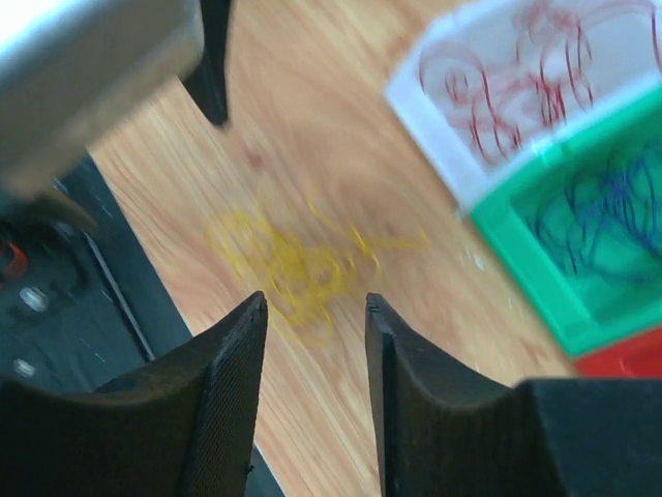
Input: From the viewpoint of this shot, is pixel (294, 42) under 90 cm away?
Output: Yes
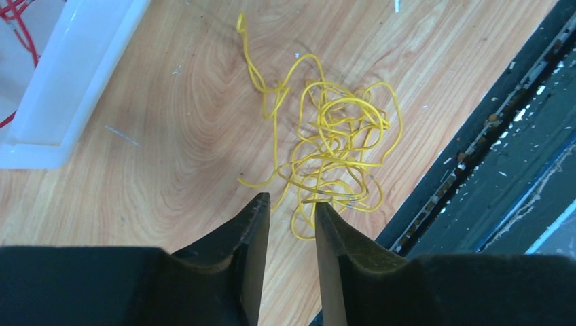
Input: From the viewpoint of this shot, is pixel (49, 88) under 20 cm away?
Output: Yes
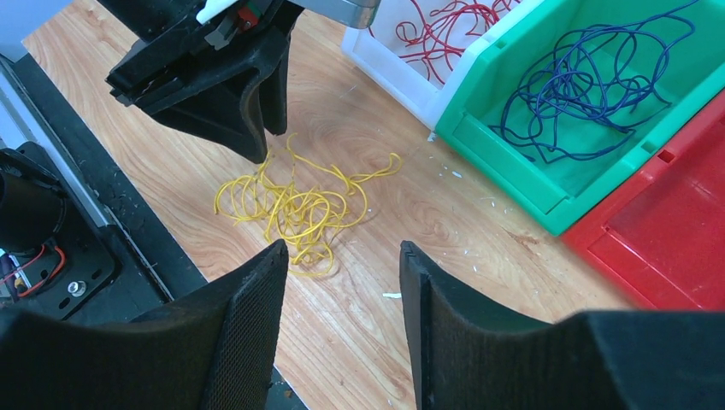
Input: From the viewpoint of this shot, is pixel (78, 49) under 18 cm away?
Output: No
